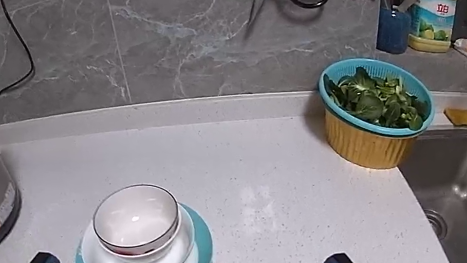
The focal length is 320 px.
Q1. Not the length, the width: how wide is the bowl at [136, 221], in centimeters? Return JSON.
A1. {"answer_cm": 11.3}

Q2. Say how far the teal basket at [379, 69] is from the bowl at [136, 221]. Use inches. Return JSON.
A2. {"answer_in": 24.4}

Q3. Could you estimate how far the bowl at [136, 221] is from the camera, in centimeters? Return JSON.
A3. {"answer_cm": 42.1}

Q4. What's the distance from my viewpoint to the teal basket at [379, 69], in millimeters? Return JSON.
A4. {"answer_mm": 614}

